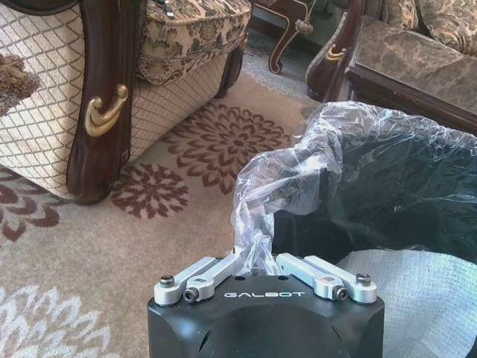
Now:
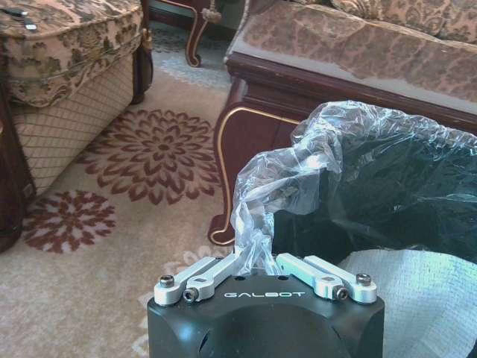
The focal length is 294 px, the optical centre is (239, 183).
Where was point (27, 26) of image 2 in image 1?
[167, 13]
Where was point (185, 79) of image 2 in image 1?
[265, 83]
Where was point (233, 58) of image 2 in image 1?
[354, 70]
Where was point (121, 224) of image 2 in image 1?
[193, 204]
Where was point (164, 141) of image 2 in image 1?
[239, 137]
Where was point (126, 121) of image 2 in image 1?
[207, 112]
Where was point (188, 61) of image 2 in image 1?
[269, 67]
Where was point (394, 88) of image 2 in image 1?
out of view
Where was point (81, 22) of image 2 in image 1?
[206, 16]
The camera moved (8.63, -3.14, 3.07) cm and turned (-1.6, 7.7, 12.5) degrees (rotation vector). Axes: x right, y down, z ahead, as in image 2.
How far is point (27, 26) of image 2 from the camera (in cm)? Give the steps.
Match in image 1: (167, 13)
Lens distortion: small
Corrected for the turn = (167, 13) rotated by (1.6, -7.7, -12.5) degrees = (83, 18)
Parallax in x = 83 - 27 = 56 px
Pixels from centre = 83 - 239 = -156 px
Depth = (focal length · move right - pixels from centre · move ahead) / parallax = (294 · 8.63 - (-156) · 3.07) / 56 = (2537.22 - (-478.92)) / 56 = 3016.14 / 56 = 53.9 cm
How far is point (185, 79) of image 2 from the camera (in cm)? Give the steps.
Match in image 1: (265, 83)
Lens distortion: small
Corrected for the turn = (265, 83) rotated by (1.6, -7.7, -12.5) degrees = (202, 75)
Parallax in x = 202 - 185 = 17 px
Pixels from centre = 202 - 239 = -37 px
Depth = (focal length · move right - pixels from centre · move ahead) / parallax = (294 · 8.63 - (-37) · 3.07) / 17 = (2537.22 - (-113.59)) / 17 = 2650.81 / 17 = 155.9 cm
